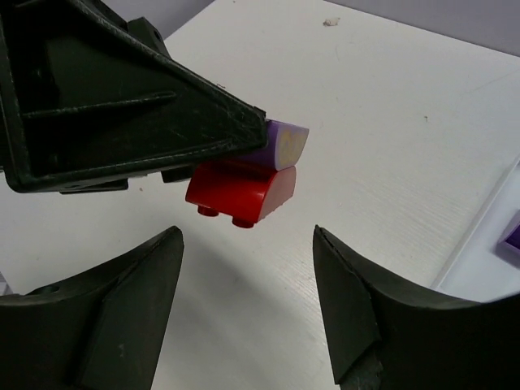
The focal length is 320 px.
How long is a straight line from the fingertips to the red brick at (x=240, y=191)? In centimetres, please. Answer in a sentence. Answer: The separation between the fingertips and the red brick at (x=240, y=191) measures 3.4 cm.
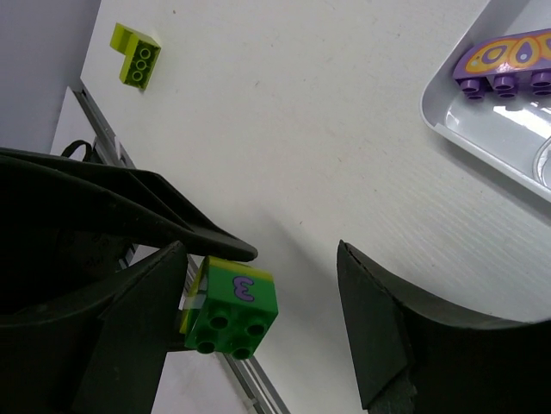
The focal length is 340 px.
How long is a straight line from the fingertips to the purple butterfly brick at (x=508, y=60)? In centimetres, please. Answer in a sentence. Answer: The separation between the fingertips and the purple butterfly brick at (x=508, y=60) measures 15.4 cm.
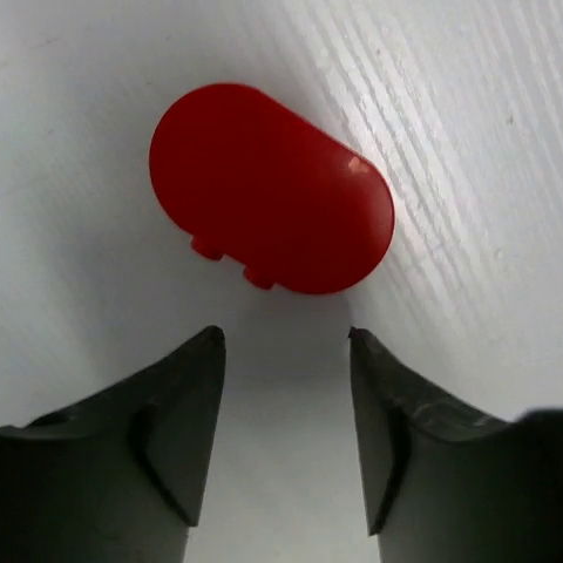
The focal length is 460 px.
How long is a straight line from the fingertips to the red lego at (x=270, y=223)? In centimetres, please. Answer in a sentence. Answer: The separation between the fingertips and the red lego at (x=270, y=223) measures 3.9 cm.
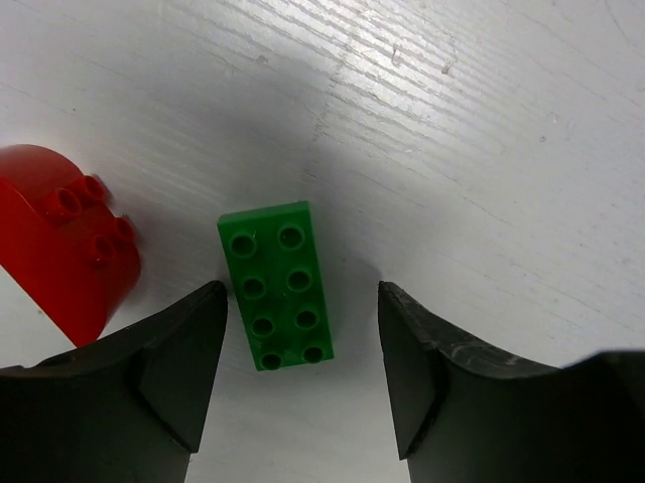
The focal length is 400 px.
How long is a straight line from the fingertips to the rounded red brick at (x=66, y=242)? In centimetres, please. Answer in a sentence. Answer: The separation between the fingertips and the rounded red brick at (x=66, y=242) measures 7.8 cm.
